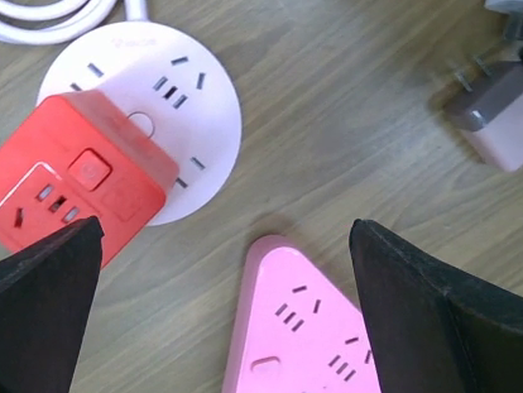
<question>If a robot misplaced the red plug at (77, 161) onto the round white power strip at (156, 72)'s location, which direction in the image fixes it, left or right?
[1] right [2] left</question>
<answer>[2]</answer>
<question>Would it be a mistake to describe the round white power strip at (156, 72) as being to the left of the red plug at (77, 161) in this photo?
[1] yes [2] no</question>
<answer>[1]</answer>
